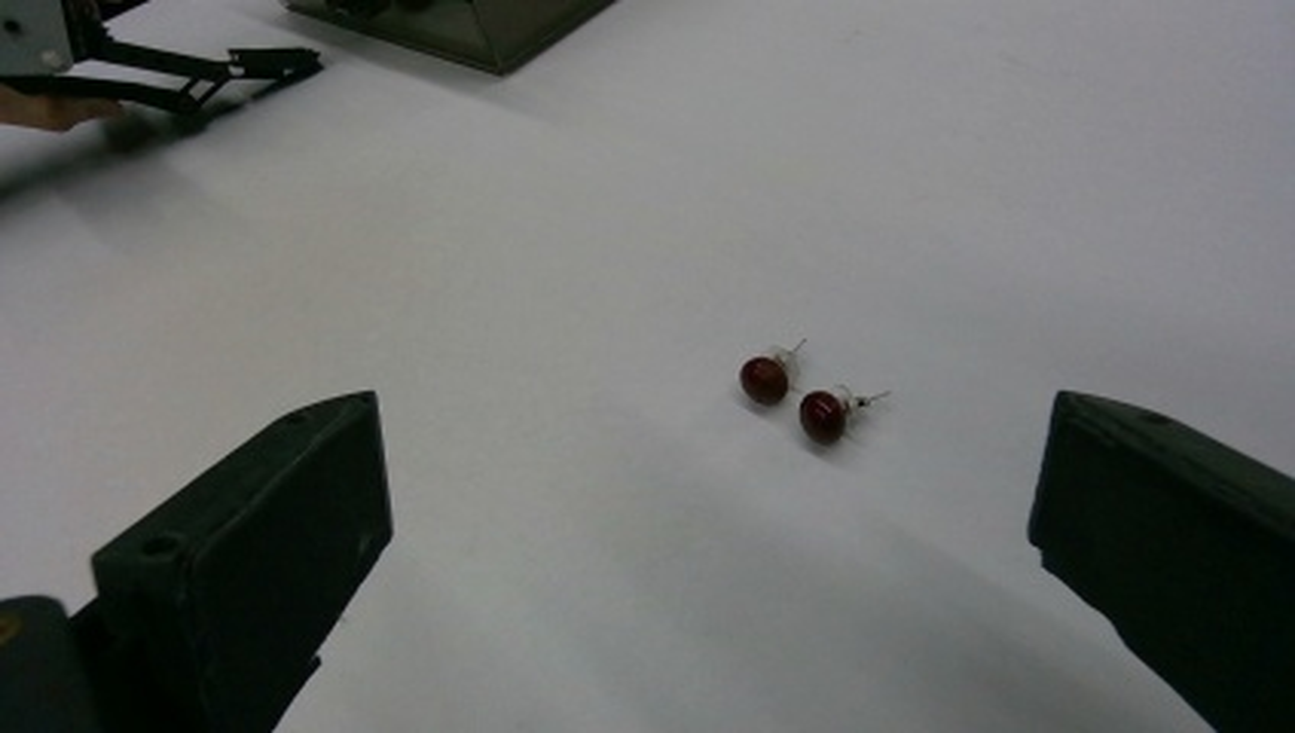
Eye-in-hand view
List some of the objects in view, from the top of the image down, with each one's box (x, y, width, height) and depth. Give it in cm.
- dark red stud earring: [739, 339, 64, 67]; 14.8 cm
- dark red stud earring: [800, 388, 89, 58]; 13.9 cm

